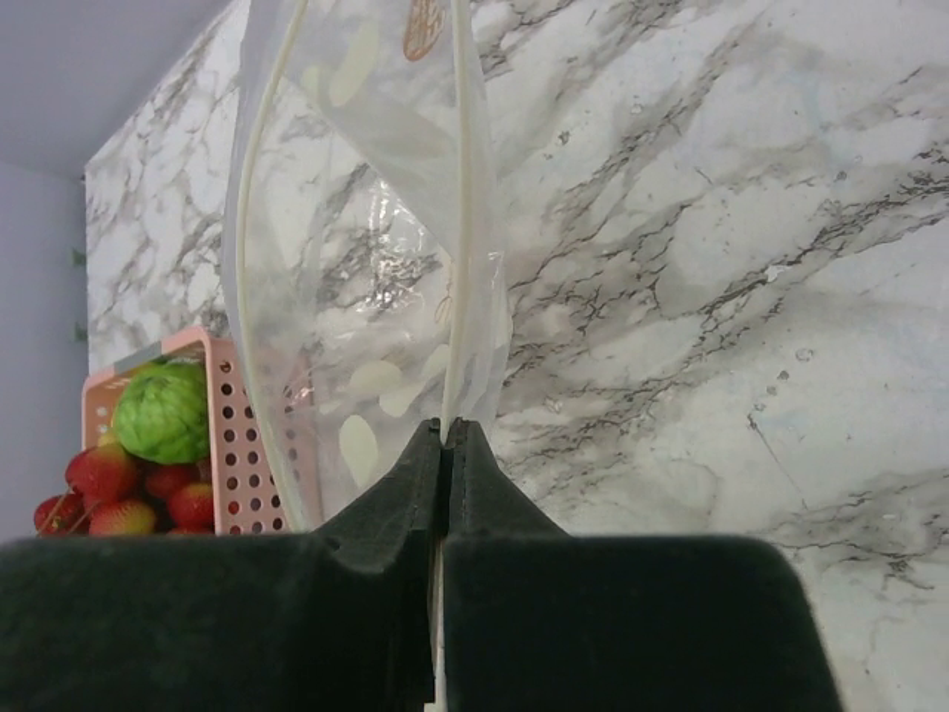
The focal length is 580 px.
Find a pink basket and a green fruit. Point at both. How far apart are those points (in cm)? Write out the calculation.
Pink basket: pixel (245, 493), depth ≈ 36.3 cm
Green fruit: pixel (159, 423), depth ≈ 38.0 cm
Gap in the image plane ≈ 7.7 cm
Depth gap = 38.0 - 36.3 = 1.7 cm
Distance = √(gap in the image plane² + depth gap²) = √(7.7² + 1.7²) = 7.9 cm
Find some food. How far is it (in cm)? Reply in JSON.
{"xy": [126, 518], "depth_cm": 38.8}
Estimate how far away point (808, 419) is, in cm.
23.8
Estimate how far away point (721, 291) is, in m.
0.26
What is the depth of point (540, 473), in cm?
31.2
